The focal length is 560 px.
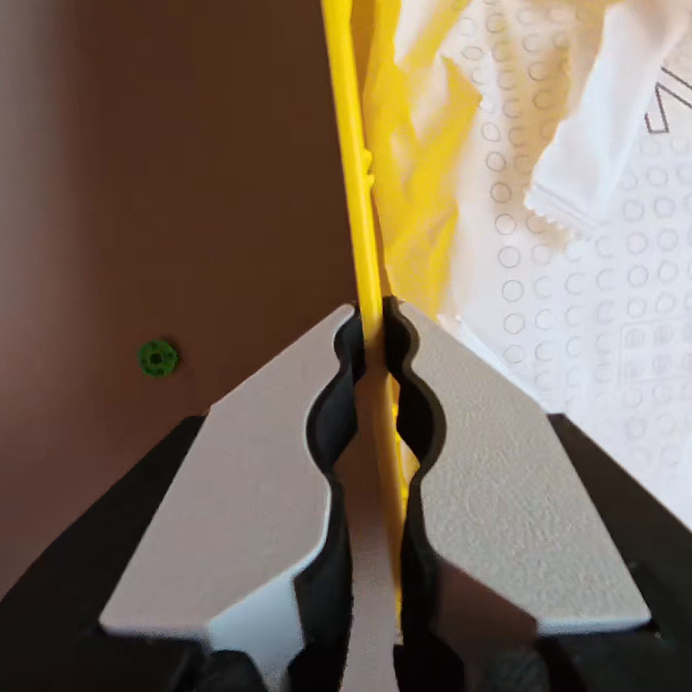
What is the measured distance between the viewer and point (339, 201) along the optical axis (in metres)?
0.236

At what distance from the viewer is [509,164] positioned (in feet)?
0.527

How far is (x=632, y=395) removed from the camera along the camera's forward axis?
0.164m

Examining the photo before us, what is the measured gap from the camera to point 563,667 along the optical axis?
0.058 m

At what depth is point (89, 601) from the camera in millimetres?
68

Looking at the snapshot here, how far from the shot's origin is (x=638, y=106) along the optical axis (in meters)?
0.160

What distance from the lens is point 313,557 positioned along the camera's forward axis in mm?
71

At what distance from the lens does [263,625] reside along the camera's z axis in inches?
2.64

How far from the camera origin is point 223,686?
58 mm
